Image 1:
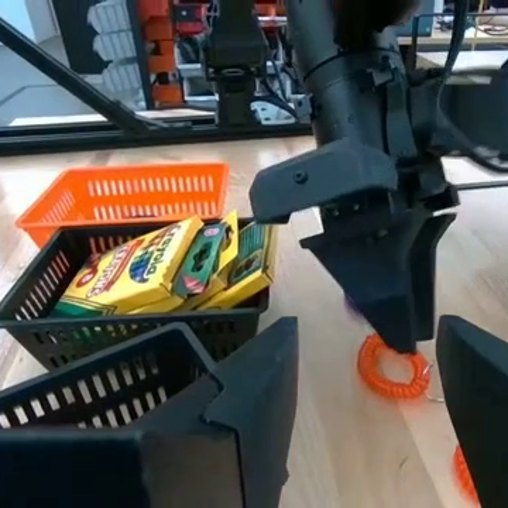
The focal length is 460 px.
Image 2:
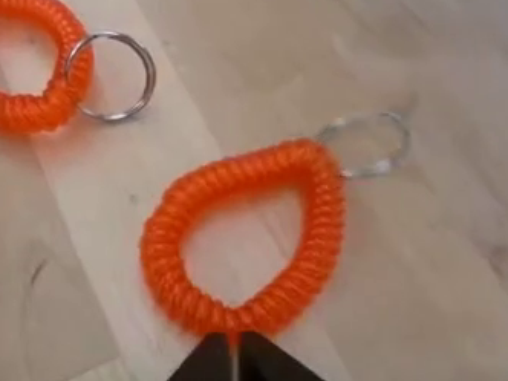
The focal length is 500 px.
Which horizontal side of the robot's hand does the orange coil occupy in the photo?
left
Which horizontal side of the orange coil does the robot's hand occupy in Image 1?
left
